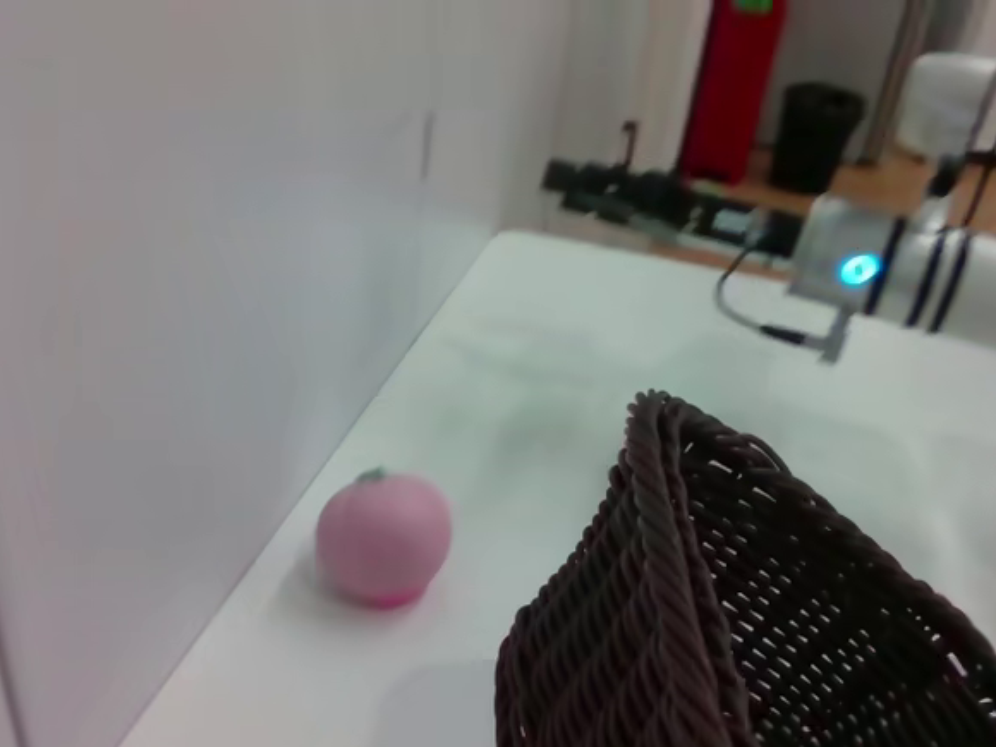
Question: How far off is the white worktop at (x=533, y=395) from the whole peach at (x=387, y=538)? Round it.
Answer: Roughly 8 in.

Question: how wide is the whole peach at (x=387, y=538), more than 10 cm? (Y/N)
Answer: N.

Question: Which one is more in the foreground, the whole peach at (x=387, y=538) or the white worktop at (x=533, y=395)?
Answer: The whole peach.

